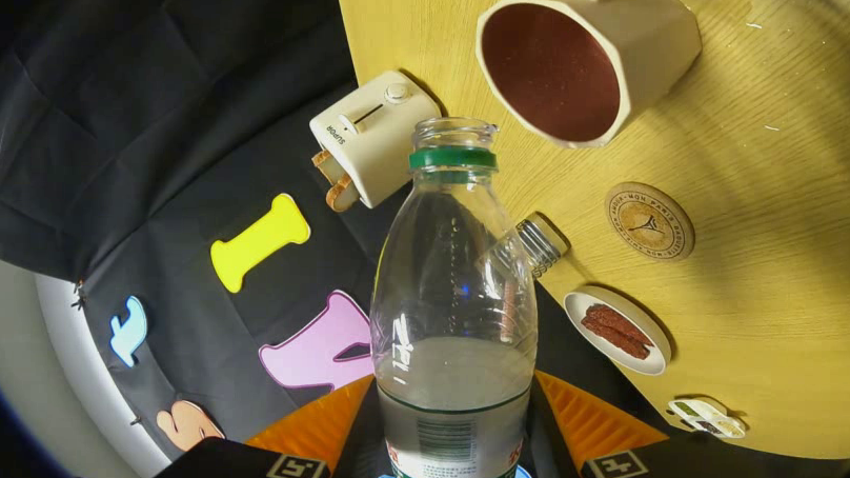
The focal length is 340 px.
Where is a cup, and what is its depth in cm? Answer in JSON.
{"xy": [561, 80], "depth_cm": 16.3}
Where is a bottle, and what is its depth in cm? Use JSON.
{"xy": [453, 294], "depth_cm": 10.3}
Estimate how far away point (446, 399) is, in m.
0.099
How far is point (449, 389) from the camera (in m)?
0.099
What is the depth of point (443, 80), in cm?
40.2
